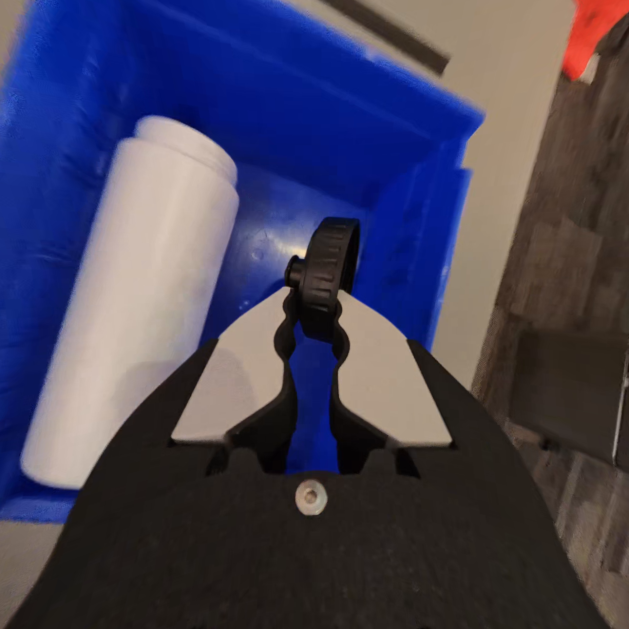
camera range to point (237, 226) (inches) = 8.7
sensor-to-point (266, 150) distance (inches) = 8.5
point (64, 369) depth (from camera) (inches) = 5.4
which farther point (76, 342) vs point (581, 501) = point (581, 501)
